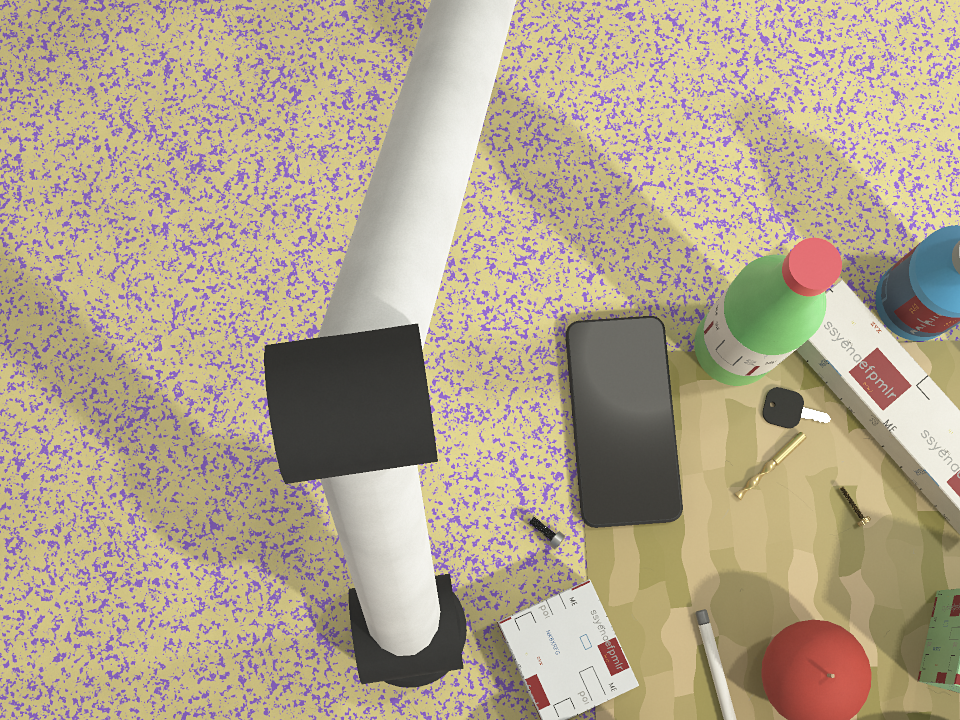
What's the straight distance from the phone near (623,422) over to the spot at (739,478)? [mm] Answer: Approximately 91 mm.
What's the straight distance from the bolt near (547,533) over to the spot at (444,561)? [mm] Answer: Approximately 74 mm.
What's the straight distance from the spot at (375,430) over to the spot at (873,384)? [mm] Answer: Approximately 529 mm.
